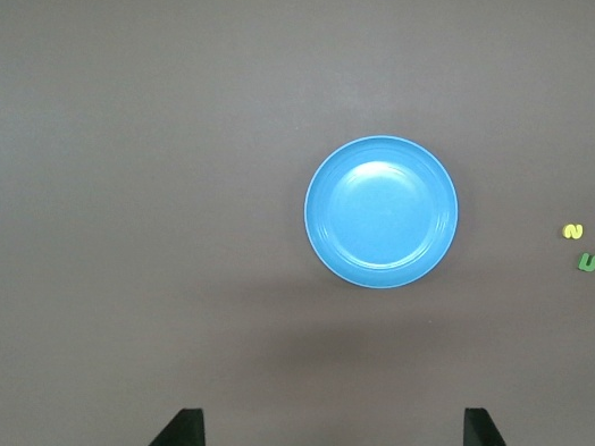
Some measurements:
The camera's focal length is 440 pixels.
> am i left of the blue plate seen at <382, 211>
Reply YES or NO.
YES
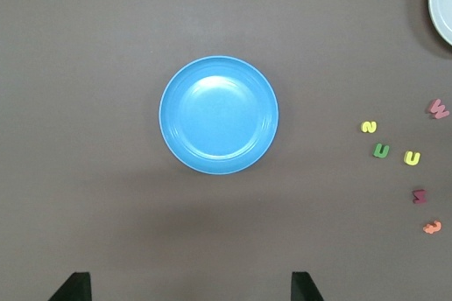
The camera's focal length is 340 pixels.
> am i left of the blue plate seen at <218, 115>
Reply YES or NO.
YES
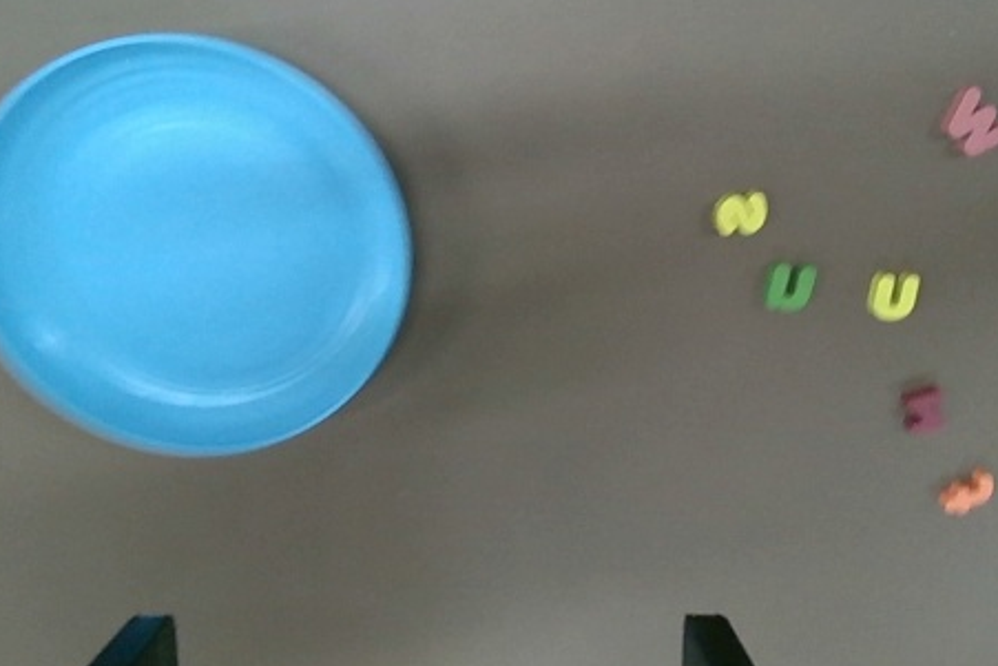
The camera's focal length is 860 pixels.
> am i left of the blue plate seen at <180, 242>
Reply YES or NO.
NO
